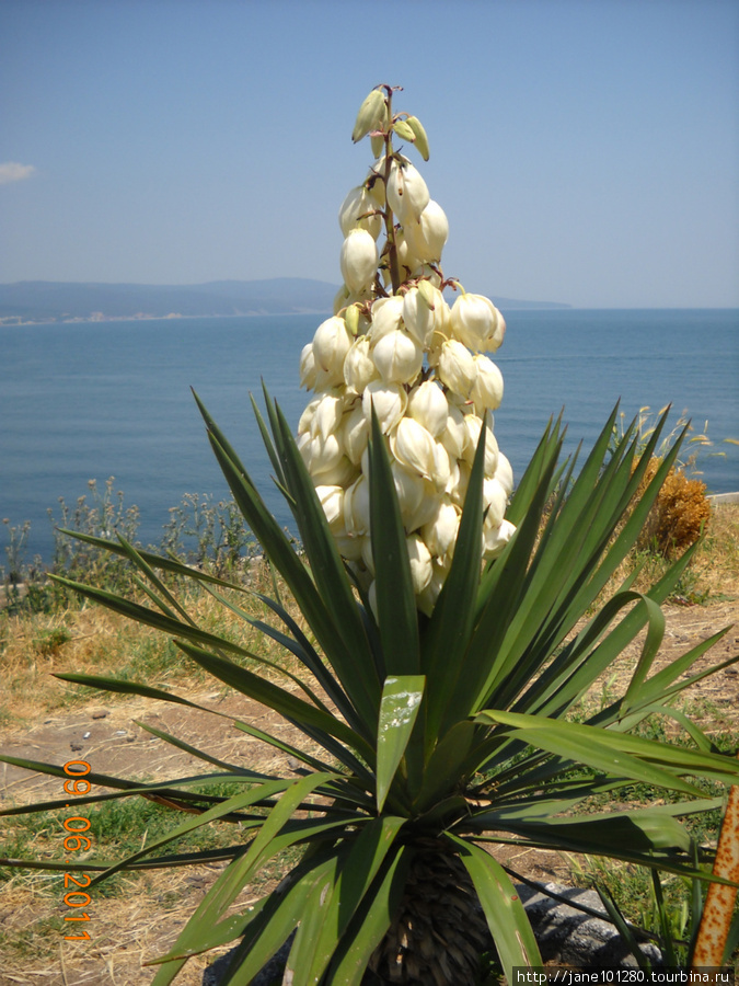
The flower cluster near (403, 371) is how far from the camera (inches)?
41.0 inches.
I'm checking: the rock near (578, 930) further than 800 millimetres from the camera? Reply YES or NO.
YES.
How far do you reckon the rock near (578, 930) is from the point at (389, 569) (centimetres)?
51.7 centimetres.
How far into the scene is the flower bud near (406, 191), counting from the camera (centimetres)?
106.8 centimetres.
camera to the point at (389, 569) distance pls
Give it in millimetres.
1037 millimetres.
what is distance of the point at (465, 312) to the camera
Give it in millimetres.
1072 millimetres.
